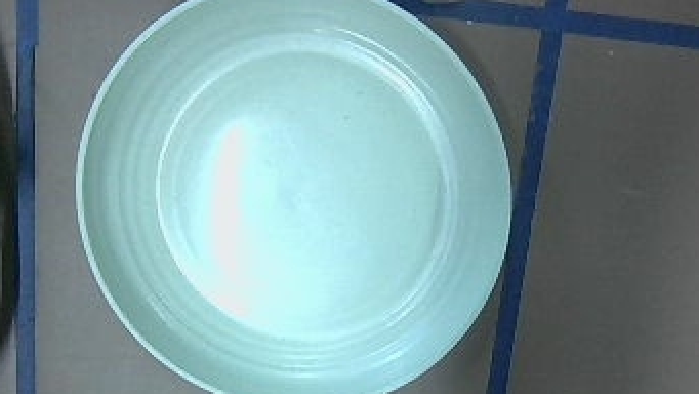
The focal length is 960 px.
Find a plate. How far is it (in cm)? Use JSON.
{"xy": [292, 167], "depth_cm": 44.8}
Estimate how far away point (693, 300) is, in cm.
47.5
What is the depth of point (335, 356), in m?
0.470
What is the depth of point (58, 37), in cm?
43.5
